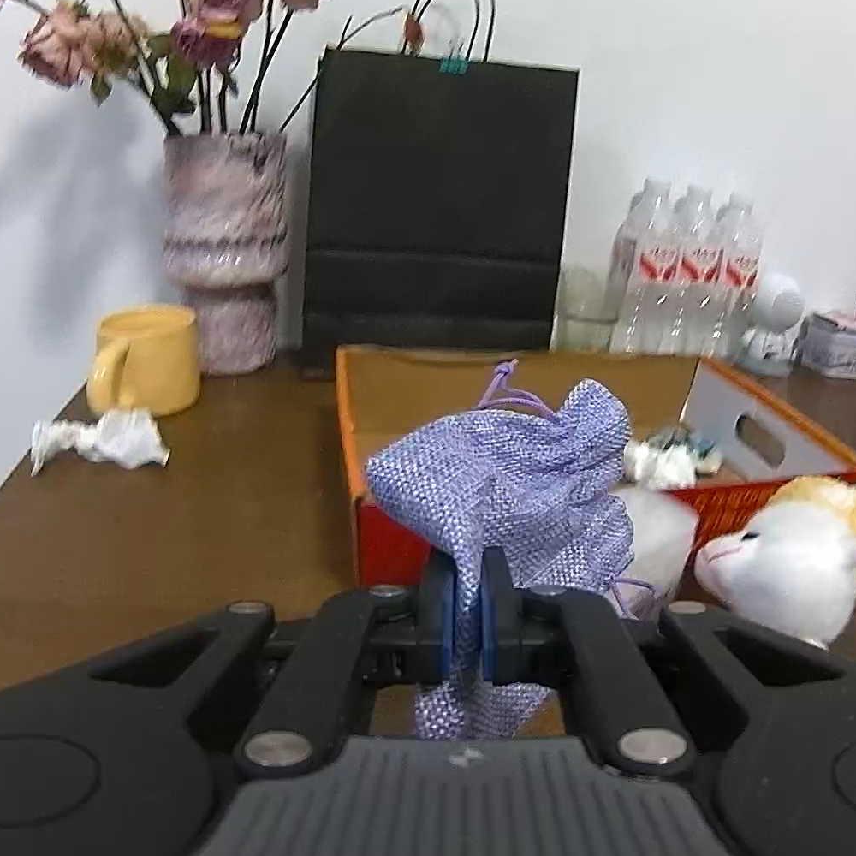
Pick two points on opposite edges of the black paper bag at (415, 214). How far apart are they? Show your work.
Actual size ≈ 25.4 cm
Edge pixels: (308, 204), (564, 228)
Apparent size = √((564 - 308)² + (228 - 204)²) = 257 px
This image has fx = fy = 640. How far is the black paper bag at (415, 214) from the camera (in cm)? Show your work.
Distance from the camera = focal length · actual size / apparent size = 640 · 25.4 / 257 = 63.3 cm
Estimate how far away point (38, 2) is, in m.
0.509
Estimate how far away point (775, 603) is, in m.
0.197
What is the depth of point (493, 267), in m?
0.630
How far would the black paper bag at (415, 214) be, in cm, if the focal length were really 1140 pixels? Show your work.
Distance from the camera = focal length · actual size / apparent size = 1140 · 25.4 / 257 = 112.7 cm
